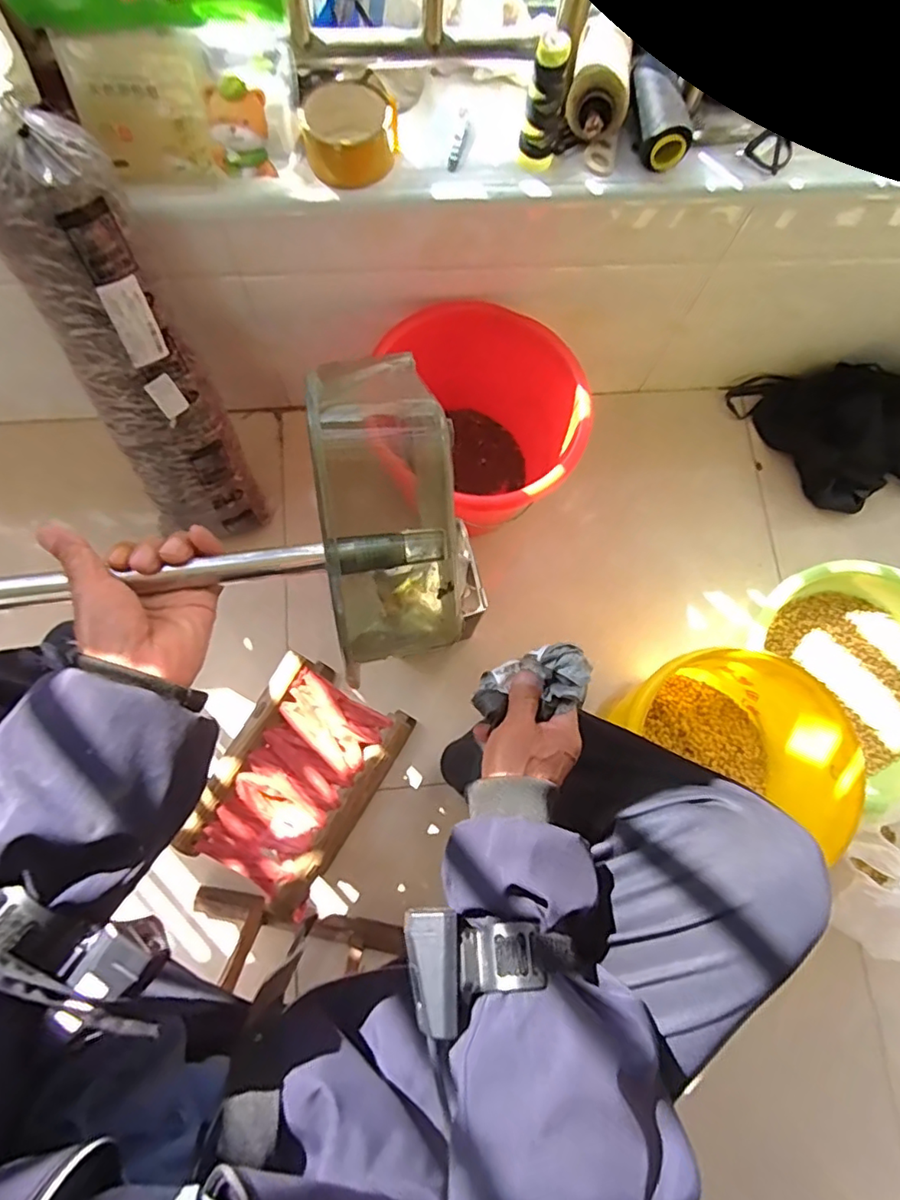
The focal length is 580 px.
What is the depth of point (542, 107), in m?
0.55
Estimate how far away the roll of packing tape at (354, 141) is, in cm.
59.9
